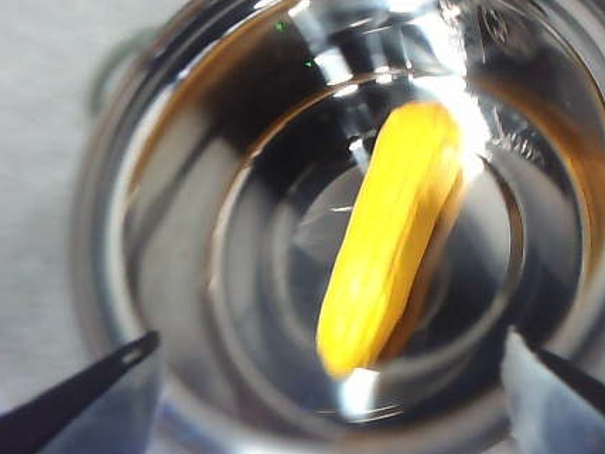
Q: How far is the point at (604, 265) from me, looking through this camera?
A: 20.3 cm
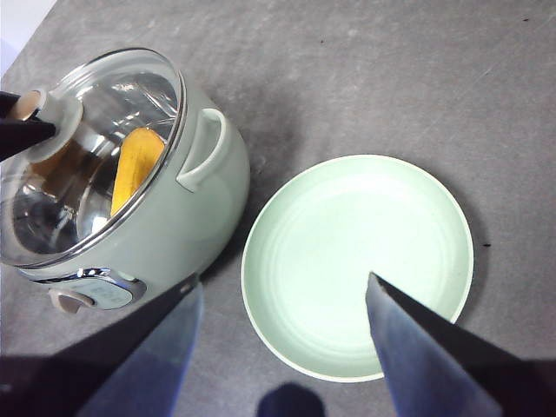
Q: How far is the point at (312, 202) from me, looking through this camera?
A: 39.1 cm
